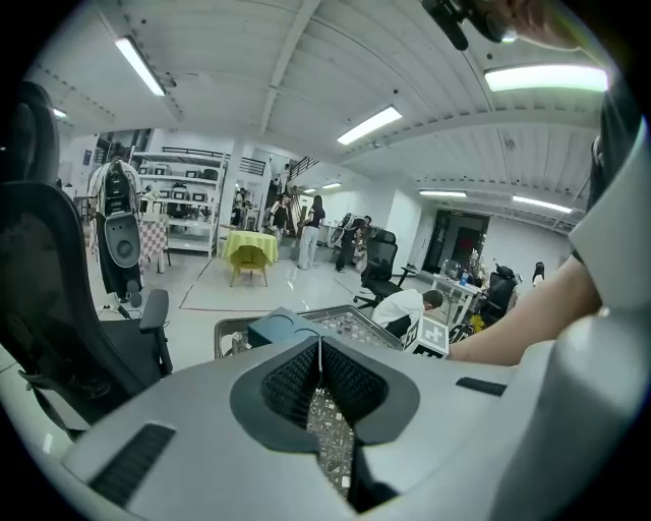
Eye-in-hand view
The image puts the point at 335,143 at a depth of 2.93 meters.
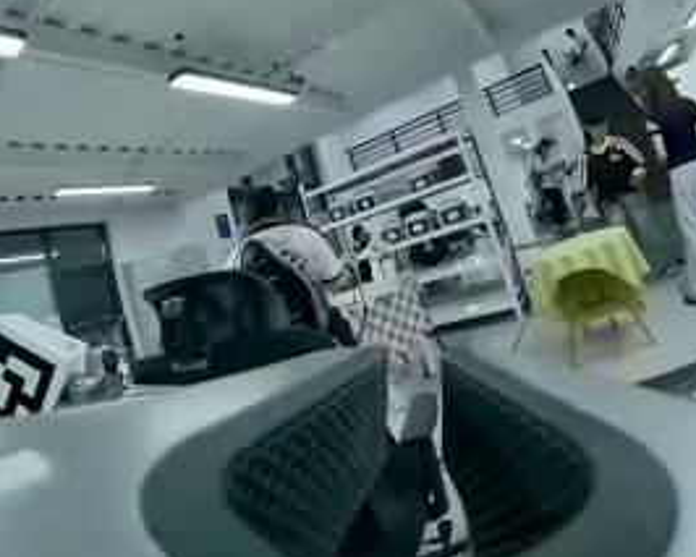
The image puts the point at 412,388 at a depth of 3.00 meters.
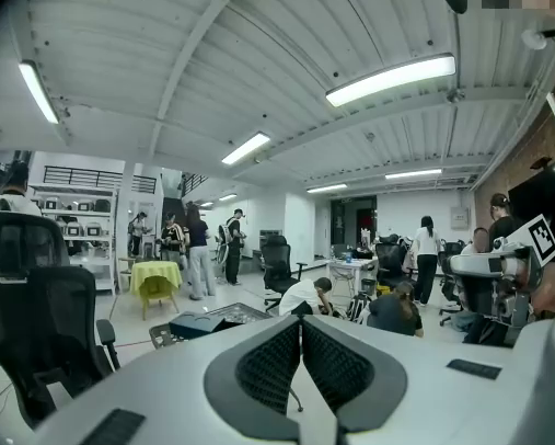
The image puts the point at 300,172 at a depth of 4.46 meters.
